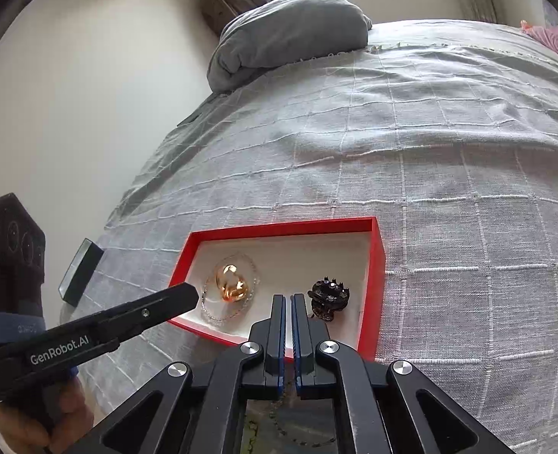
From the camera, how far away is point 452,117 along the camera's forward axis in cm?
22.6

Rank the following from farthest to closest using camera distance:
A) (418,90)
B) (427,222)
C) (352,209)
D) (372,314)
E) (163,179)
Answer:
(163,179) → (418,90) → (352,209) → (427,222) → (372,314)

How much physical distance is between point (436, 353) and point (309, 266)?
0.11 m

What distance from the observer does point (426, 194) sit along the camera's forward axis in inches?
7.48

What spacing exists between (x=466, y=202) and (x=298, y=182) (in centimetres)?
19.2

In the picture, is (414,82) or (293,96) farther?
(293,96)

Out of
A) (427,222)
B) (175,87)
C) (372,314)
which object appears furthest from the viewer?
(175,87)

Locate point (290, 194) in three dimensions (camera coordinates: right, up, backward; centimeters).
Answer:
(1.4, 3.8, -27.6)

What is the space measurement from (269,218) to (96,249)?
51.6 centimetres

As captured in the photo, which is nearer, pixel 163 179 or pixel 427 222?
pixel 427 222

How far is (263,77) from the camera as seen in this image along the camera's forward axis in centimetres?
64.7

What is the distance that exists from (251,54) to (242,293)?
734mm

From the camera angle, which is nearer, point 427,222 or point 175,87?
point 427,222

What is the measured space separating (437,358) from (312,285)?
10.4 cm

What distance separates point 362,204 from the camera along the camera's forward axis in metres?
0.22

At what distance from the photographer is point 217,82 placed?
0.72 metres

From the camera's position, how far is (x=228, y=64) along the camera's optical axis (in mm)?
628

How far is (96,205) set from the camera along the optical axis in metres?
1.04

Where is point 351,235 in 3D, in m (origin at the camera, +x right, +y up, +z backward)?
(0.048, -0.006, -0.152)

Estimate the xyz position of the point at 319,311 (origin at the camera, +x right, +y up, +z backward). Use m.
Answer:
(0.025, -0.052, -0.137)

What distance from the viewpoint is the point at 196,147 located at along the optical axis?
1.733ft

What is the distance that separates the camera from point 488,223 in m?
0.14

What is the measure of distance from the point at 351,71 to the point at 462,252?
472 mm
